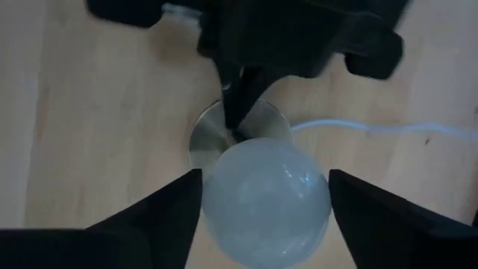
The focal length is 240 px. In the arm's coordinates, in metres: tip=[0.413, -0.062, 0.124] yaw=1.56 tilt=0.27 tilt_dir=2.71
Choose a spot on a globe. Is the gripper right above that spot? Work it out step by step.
Globe: pixel (265, 198)
Spot straight below the gripper: (264, 176)
Error right in the picture: about -0.002 m
Error up in the picture: about -0.008 m
Picture right, in the arm's axes = (cos(yaw), sin(yaw)) = (cos(1.56), sin(1.56)) = (0.011, 1.000)
Picture up, in the arm's axes = (-sin(yaw), cos(yaw)) = (-1.000, 0.011)
Move = error right * picture right + error up * picture up = -0.002 * (0.011, 1.000) + (-0.008) * (-1.000, 0.011) = (0.008, -0.002) m
New position = tip + move = (0.413, -0.062) + (0.008, -0.002) = (0.421, -0.064) m
Length of the move = sqrt(0.008^2 + (-0.002)^2) = 0.008 m
Lined up (within 0.02 m)? 0.008 < 0.02, so yes
